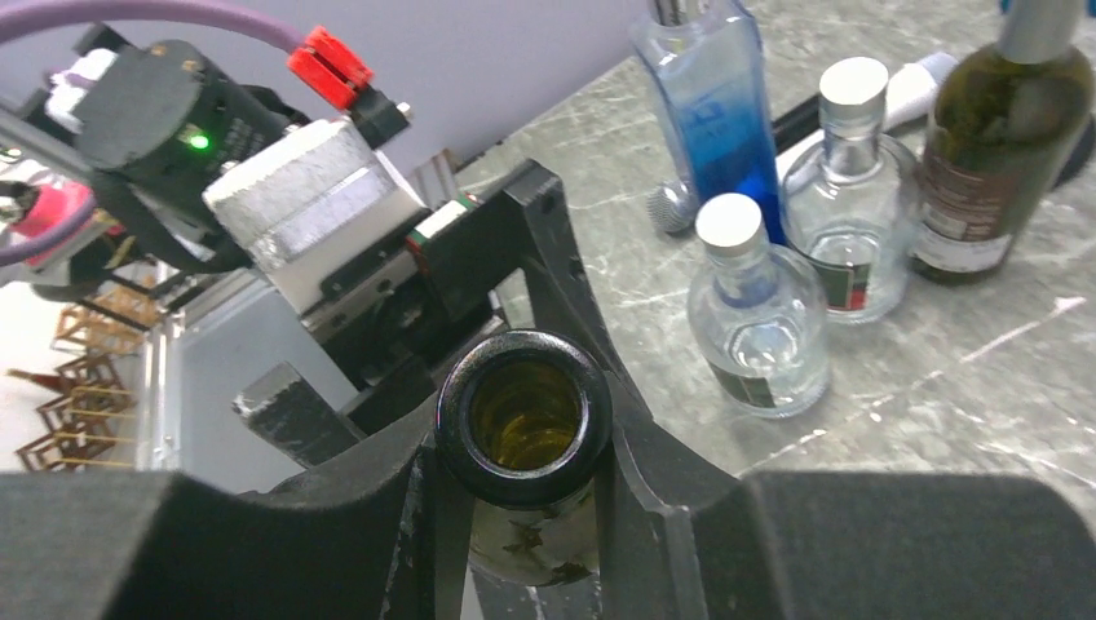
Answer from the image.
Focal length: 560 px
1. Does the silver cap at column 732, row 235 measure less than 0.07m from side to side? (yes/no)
Yes.
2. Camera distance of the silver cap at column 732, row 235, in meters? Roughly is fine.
0.29m.
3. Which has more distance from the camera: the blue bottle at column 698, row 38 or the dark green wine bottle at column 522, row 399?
The blue bottle.
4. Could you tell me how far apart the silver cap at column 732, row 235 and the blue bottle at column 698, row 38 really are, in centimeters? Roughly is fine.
11cm.
